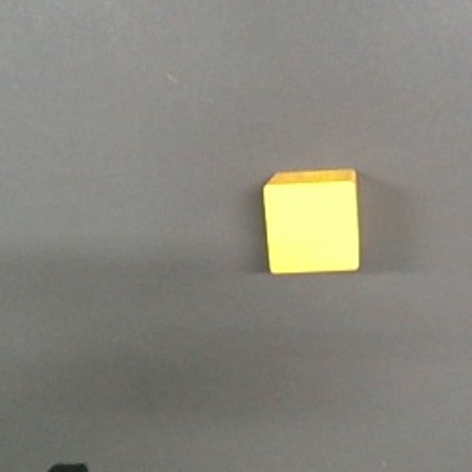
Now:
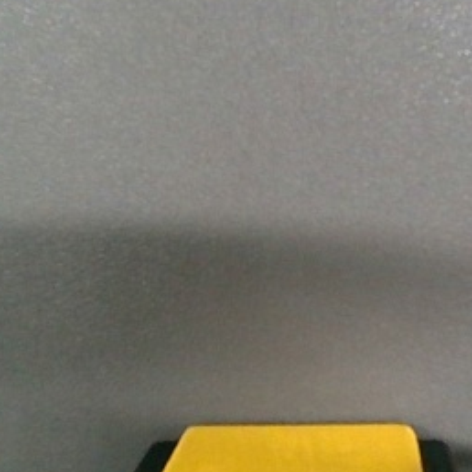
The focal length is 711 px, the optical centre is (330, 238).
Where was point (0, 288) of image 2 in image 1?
[200, 131]
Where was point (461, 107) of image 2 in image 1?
[356, 61]
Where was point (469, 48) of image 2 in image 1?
[357, 41]
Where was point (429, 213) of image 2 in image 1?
[346, 98]
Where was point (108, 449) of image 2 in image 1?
[239, 187]
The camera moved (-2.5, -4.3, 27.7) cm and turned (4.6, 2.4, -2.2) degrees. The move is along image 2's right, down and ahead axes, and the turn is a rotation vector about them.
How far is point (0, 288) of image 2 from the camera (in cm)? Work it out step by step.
In image 1: (200, 131)
Lens distortion: small
Corrected for the turn = (200, 131) rotated by (-4.6, -2.4, 2.2) degrees = (173, 183)
Disparity in x = 173 − 0 = 173 px
Pixels from centre = 173 − 330 = -157 px
Depth = (focal length × move right − pixels from centre × move ahead) / disparity = (711 × (-2.5) − (-157) × 27.7) / 173 = (-1777.5 − (-4348.9)) / 173 = 2571.4 / 173 = 14.9 cm
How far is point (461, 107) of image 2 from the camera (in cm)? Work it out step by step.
In image 1: (356, 61)
Lens distortion: small
Corrected for the turn = (356, 61) rotated by (-4.6, -2.4, 2.2) degrees = (332, 121)
Disparity in x = 332 − 461 = -129 px
Pixels from centre = 332 − 330 = 2 px
Depth = (focal length × move right − pixels from centre × move ahead) / disparity = (711 × (-2.5) − 2 × 27.7) / (-129) = (-1777.5 − 55.4) / (-129) = -1832.9 / (-129) = 14.2 cm
